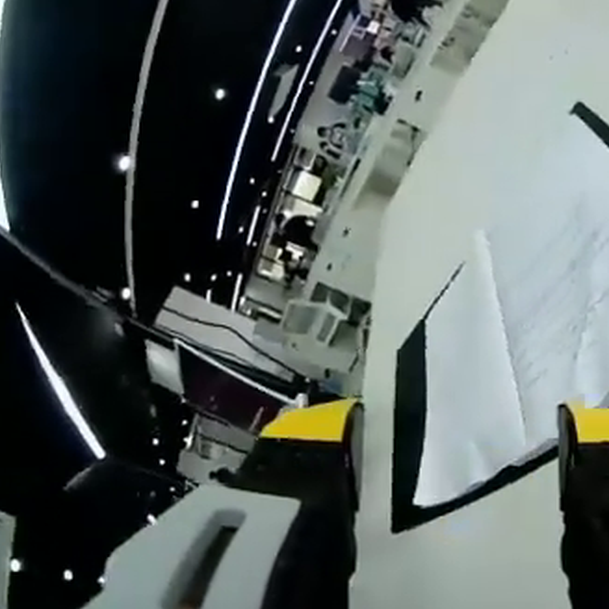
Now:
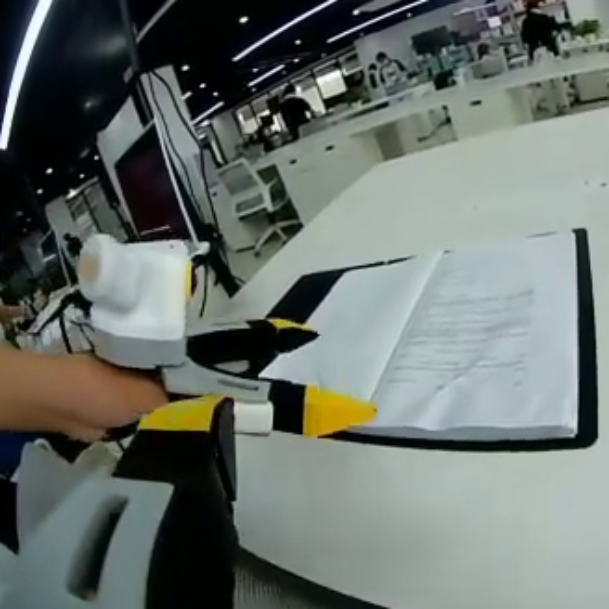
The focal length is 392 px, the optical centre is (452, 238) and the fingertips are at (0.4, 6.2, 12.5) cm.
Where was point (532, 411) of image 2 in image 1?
out of view
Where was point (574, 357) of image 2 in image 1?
out of view
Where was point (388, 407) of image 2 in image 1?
[543, 413]
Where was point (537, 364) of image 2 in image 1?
out of view
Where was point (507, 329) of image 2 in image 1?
[590, 250]
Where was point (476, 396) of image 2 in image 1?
out of view
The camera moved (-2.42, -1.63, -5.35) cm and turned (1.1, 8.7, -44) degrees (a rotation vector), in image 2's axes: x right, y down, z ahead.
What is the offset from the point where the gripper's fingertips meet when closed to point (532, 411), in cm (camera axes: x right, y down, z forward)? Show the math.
Same point in image 1: out of view, so can't triangulate
Depth by eye ≈ 26.9 cm
Right of the camera ≈ 6.0 cm
Down from the camera ≈ 13.0 cm
Offset = (right, down, depth) - fingertips = (6.0, 13.0, 26.9) - (0.4, 6.2, 12.5) = (5.6, 6.8, 14.4) cm
Between the fingers? no
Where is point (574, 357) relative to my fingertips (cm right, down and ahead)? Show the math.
Same point in image 1: out of view, so can't triangulate
Depth by eye ≈ 30.5 cm
Right of the camera ≈ 10.2 cm
Down from the camera ≈ 9.9 cm
Offset = (right, down, depth) - fingertips = (10.2, 9.9, 30.5) - (0.4, 6.2, 12.5) = (9.8, 3.7, 18.0) cm
Between the fingers? no
